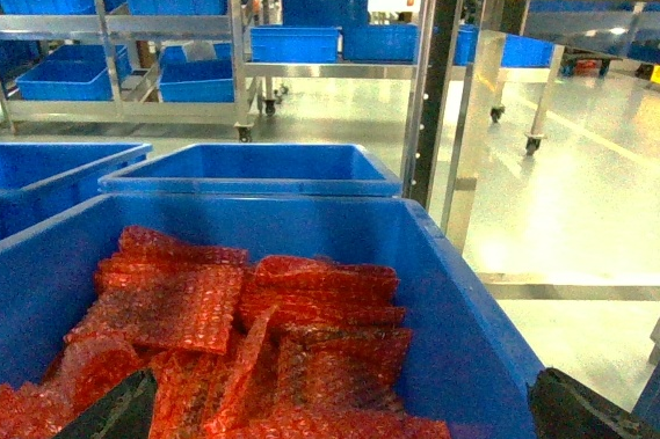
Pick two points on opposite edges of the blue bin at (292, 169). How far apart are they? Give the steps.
Actual span ≈ 34.9 cm
Endpoints: (130, 167), (390, 171)
Apparent span = √((390 - 130)² + (171 - 167)²) = 260 px
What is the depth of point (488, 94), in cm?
69.8
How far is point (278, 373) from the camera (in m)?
0.360
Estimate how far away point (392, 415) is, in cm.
28.4
